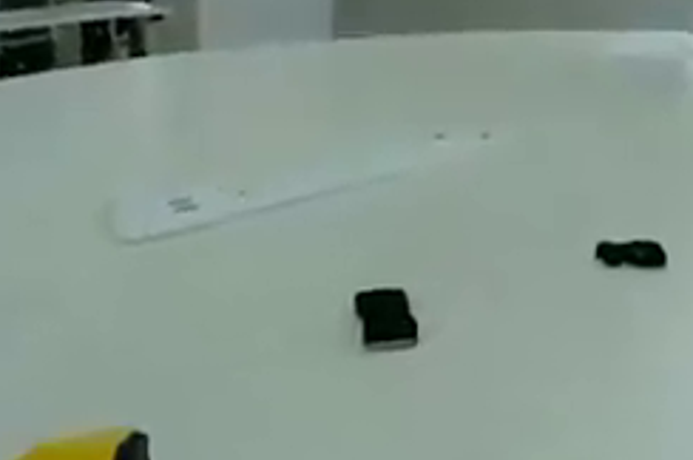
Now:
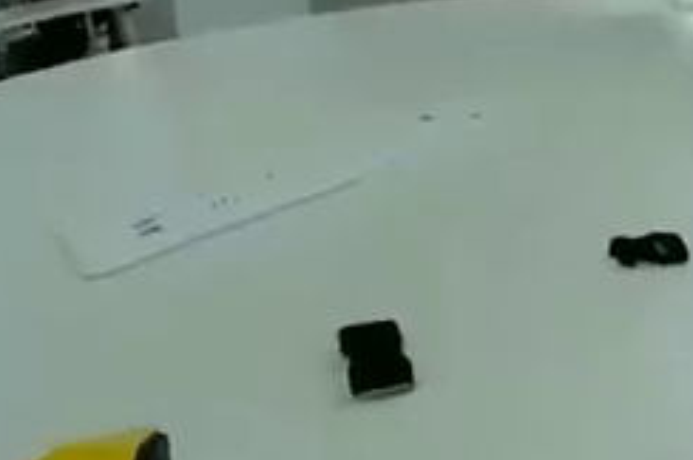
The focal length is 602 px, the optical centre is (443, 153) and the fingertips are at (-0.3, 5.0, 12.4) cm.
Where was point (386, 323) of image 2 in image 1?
[395, 292]
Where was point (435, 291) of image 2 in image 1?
[442, 275]
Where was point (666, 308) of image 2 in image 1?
[650, 308]
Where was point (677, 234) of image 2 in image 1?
[657, 243]
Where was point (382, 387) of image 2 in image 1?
[390, 340]
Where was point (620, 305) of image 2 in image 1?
[606, 298]
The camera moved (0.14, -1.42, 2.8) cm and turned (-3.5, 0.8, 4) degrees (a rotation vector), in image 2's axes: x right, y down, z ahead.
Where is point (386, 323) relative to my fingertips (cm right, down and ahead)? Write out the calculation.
Same point in image 1: (395, 292)
Lens distortion: small
Corrected for the turn = (395, 292) rotated by (3.5, -0.8, -4) degrees = (396, 257)
Disparity in y = 257 - 323 = -66 px
Pixels from centre = 257 - 153 = 104 px
Depth = (focal length · move down - pixels from centre · move ahead) / disparity = (602 · (-1.42) - 104 · 2.8) / (-66) = (-854.84 - 291.2) / (-66) = -1146.04 / (-66) = 17.4 cm
Right of the camera ≈ -1.7 cm
Down from the camera ≈ 5.1 cm
From the fingertips = (right, down, depth) - fingertips = (-1.7, 5.1, 17.4) - (-0.3, 5.0, 12.4) = (-1.4, 0.1, 5.0) cm
Between the fingers? no
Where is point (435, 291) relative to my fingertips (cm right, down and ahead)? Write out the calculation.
Same point in image 1: (442, 275)
Lens distortion: small
Corrected for the turn = (442, 275) rotated by (3.5, -0.8, -4) degrees = (441, 237)
Disparity in y = 237 - 291 = -54 px
Pixels from centre = 237 - 153 = 84 px
Depth = (focal length · move down - pixels from centre · move ahead) / disparity = (602 · (-1.42) - 84 · 2.8) / (-54) = (-854.84 - 235.2) / (-54) = -1090.04 / (-54) = 20.2 cm
Right of the camera = (x - centre x) · depth / focal length = (435 - 443) · 20.2 / 602 = -0.3 cm
Down from the camera = (y - centre y) · depth / focal length = (291 - 153) · 20.2 / 602 = 4.6 cm
From the fingertips = (right, down, depth) - fingertips = (-0.3, 4.6, 20.2) - (-0.3, 5.0, 12.4) = (0.0, -0.4, 7.8) cm
Between the fingers? no
